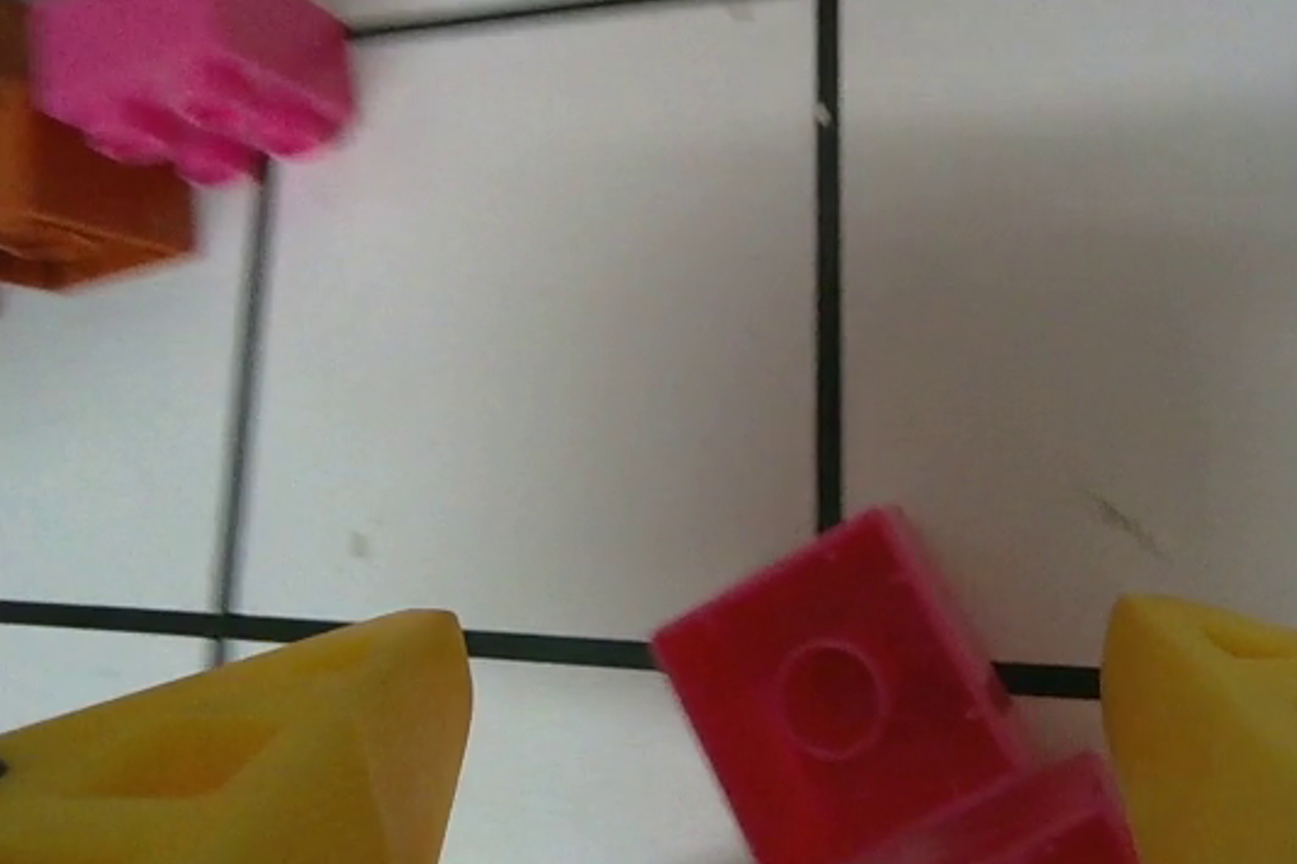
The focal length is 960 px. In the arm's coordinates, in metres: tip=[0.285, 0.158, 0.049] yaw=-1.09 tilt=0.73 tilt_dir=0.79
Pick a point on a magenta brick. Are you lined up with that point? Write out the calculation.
Magenta brick: at (833, 694)
Spot straight below the gripper: (829, 631)
Offset right in the picture ≈ 0.000 m
Offset up in the picture ≈ -0.008 m
Picture right, in the arm's axes = (cos(yaw), sin(yaw)) = (cos(-1.09), sin(-1.09)) = (0.462, -0.887)
Picture up, in the arm's axes = (-sin(yaw), cos(yaw)) = (0.887, 0.462)
Move = offset right * picture right + offset up * picture up = 0.000 * (0.462, -0.887) + (-0.008) * (0.887, 0.462) = (-0.007, -0.004) m
Goal = tip + move = (0.285, 0.158) + (-0.007, -0.004) = (0.278, 0.154) m
Distance to move = sqrt((-0.007)^2 + (-0.004)^2) = 0.008 m
Lined up (within 0.02 m)? 0.008 < 0.02, so yes
